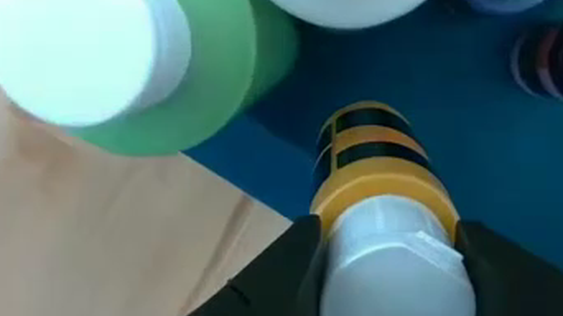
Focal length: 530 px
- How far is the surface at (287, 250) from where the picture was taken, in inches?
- About 3.5 in
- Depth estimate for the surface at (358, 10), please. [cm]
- About 11.2 cm
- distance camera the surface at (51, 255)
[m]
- About 0.282 m
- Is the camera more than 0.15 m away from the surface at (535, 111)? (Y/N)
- Y
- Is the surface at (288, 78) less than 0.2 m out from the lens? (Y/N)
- N
